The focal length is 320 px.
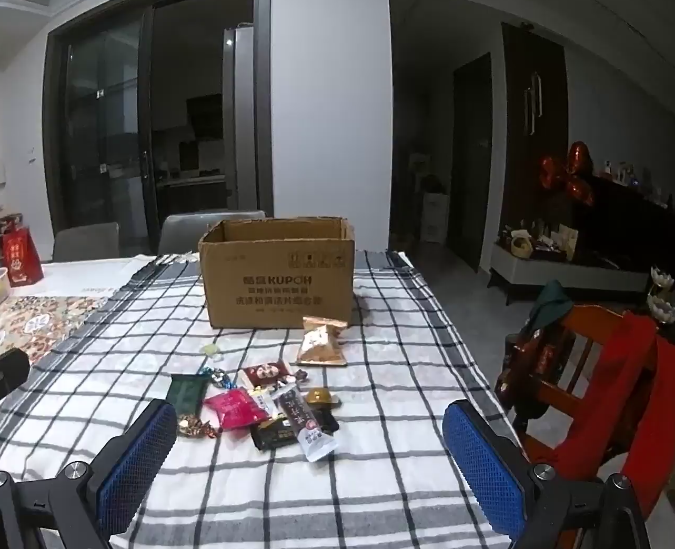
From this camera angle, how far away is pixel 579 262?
2139 mm

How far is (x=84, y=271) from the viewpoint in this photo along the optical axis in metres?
0.776

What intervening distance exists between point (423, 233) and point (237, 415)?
356.3cm

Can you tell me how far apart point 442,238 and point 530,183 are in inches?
58.65

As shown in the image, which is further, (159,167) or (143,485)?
(159,167)

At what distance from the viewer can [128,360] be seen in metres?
0.402

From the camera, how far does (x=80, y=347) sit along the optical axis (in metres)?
0.417

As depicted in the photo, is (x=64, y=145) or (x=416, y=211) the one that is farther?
(x=416, y=211)

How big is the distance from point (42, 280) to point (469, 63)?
3619mm

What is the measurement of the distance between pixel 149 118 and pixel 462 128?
9.564 ft

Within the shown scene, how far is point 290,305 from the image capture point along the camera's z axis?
490 mm

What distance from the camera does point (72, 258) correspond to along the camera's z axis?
88.3 centimetres

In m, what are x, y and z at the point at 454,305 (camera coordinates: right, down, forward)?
(0.836, 0.203, 2.199)

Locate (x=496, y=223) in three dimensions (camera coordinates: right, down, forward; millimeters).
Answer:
(1332, -442, 2464)

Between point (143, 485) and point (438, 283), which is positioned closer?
point (143, 485)

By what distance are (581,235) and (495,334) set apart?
4.625 feet

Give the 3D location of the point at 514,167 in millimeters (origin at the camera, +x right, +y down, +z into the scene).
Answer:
(1413, -874, 2209)

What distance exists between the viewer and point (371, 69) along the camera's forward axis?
4.425 ft

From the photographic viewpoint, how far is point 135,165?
1.551 metres

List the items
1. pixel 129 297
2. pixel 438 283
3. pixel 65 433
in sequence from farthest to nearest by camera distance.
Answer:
pixel 438 283 → pixel 129 297 → pixel 65 433

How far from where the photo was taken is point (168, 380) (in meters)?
0.372

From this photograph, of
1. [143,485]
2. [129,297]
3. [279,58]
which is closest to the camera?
[143,485]

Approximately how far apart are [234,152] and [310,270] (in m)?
1.509
